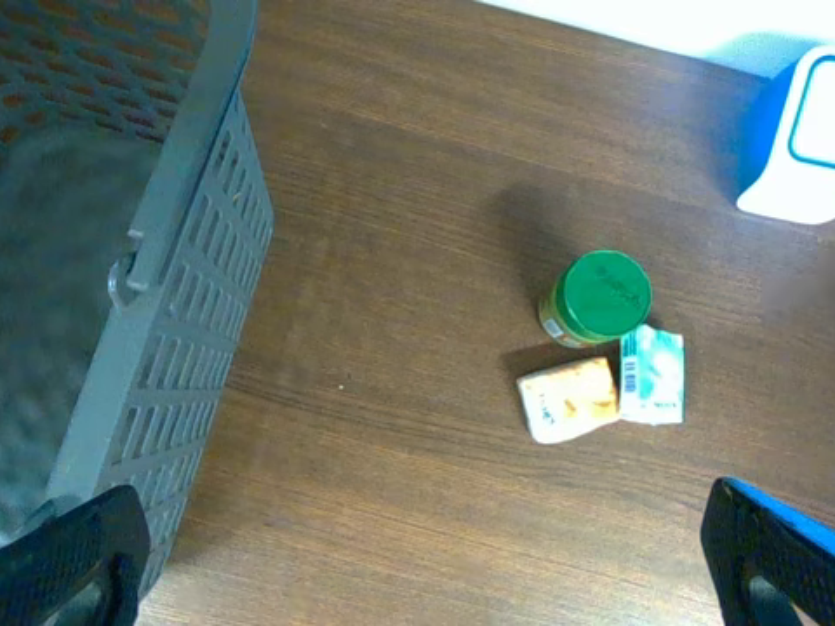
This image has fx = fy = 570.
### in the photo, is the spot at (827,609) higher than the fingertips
No

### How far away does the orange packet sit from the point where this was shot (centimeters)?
46 cm

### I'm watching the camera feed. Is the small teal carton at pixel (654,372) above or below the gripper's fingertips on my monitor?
Above

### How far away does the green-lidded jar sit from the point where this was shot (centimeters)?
42 cm

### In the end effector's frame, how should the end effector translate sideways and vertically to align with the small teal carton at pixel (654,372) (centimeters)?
Right by 18 cm, down by 17 cm

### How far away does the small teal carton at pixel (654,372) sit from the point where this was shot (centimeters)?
46 cm

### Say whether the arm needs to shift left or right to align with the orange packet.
Right

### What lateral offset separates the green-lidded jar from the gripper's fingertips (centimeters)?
Right by 13 cm

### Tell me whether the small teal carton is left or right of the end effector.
Right

